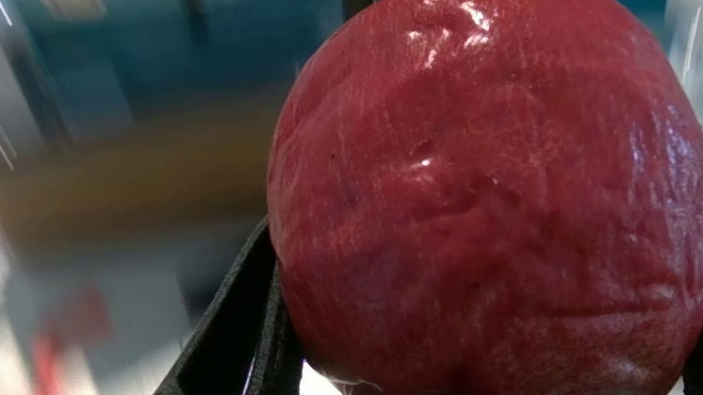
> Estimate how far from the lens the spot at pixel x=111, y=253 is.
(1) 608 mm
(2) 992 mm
1
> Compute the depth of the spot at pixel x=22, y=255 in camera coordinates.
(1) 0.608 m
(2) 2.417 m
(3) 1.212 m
1
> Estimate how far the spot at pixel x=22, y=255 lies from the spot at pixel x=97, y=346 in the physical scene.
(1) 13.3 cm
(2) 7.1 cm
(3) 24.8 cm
1
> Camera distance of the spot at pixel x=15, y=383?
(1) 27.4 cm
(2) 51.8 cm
2
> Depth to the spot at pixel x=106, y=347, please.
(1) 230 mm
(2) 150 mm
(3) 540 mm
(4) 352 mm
3
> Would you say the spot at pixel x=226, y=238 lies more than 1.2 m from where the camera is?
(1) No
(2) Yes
1
